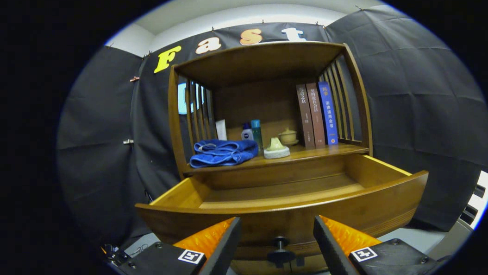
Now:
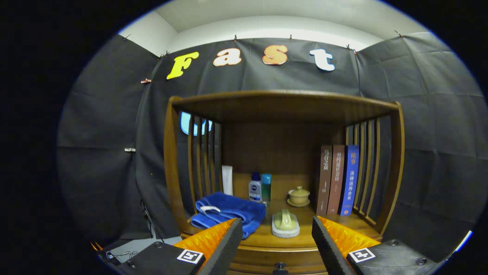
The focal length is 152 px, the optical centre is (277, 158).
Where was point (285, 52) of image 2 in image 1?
[259, 33]
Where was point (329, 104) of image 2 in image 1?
[290, 49]
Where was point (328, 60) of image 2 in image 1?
[300, 35]
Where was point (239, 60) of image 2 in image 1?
[219, 45]
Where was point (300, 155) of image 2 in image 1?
[282, 104]
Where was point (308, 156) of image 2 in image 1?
[290, 104]
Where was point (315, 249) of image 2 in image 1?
[305, 158]
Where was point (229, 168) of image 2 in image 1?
[222, 122]
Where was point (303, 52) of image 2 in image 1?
[276, 31]
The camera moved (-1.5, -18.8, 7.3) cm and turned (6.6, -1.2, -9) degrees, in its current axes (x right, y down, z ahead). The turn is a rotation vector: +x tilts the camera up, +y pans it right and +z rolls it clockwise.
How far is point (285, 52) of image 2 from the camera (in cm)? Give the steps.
In image 1: (259, 33)
Lens distortion: too large to triangulate
Depth ≈ 95.6 cm
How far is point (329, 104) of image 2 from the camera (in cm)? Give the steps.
In image 1: (290, 49)
Lens distortion: too large to triangulate
Depth ≈ 30.9 cm
